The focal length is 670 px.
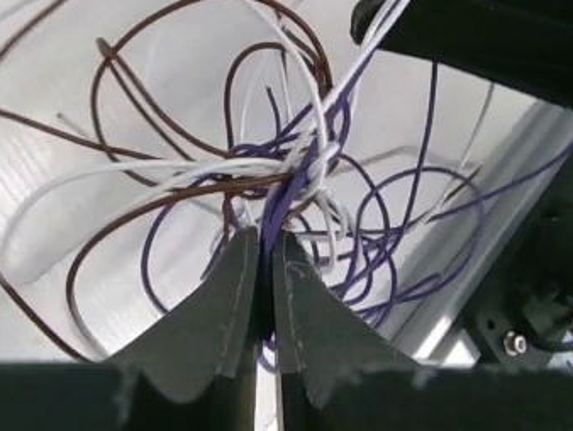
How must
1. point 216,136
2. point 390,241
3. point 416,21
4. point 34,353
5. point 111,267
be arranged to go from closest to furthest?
point 416,21, point 34,353, point 111,267, point 216,136, point 390,241

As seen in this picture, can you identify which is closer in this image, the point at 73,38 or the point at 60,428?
the point at 60,428

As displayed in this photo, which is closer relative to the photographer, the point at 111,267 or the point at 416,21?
the point at 416,21

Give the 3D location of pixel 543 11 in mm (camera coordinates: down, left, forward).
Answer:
(-56, -70, 180)

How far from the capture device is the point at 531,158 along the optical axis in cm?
45.4

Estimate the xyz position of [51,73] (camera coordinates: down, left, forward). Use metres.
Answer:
(-0.060, 0.101, 0.272)

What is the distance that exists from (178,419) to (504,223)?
41.1 centimetres

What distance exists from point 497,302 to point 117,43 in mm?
267

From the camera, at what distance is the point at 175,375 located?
73mm

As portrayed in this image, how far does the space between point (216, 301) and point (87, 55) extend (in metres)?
0.213

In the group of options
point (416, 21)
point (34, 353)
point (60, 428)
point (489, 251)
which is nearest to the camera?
point (60, 428)

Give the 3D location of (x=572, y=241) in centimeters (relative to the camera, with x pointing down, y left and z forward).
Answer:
(1.6, -17.3, 41.1)

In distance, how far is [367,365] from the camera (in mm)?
79

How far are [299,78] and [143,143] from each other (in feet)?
0.319

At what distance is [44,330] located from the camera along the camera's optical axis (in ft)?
0.859

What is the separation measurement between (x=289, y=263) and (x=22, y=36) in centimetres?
20.1

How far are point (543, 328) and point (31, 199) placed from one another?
312mm

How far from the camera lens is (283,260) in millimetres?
123

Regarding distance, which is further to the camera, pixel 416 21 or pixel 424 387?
pixel 416 21

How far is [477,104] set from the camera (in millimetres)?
427

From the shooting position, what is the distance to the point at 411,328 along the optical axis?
0.377 meters

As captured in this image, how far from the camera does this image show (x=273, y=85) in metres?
0.335

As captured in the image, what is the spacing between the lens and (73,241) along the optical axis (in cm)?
27.2
